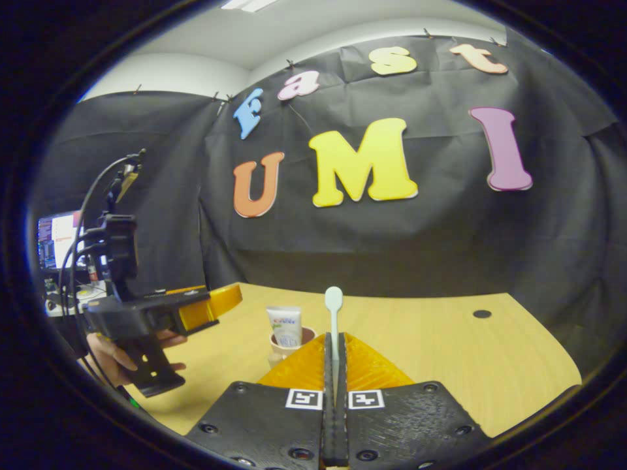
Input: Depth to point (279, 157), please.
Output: about 35.3 inches
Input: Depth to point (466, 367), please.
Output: about 8.4 inches
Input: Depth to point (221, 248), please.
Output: about 42.9 inches
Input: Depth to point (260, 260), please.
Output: about 35.9 inches
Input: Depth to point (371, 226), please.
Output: about 25.7 inches
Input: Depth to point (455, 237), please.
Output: about 20.0 inches
